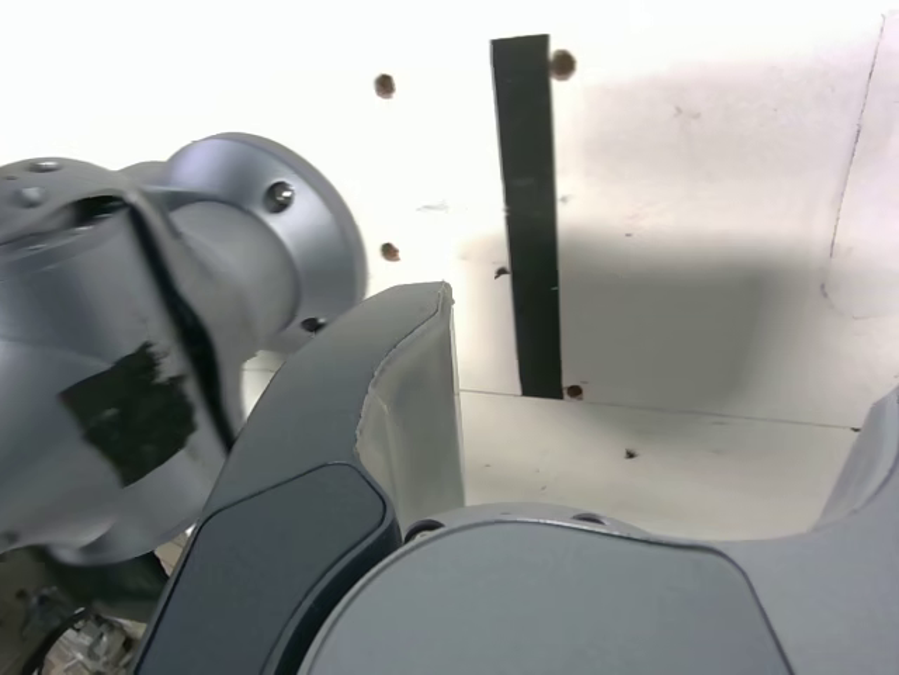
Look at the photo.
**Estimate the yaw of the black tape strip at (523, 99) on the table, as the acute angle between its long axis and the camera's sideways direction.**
About 82°

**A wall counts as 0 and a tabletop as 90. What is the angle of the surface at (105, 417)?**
About 8°

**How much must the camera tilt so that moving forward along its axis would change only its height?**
About 37°

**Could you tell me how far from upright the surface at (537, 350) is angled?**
About 89°

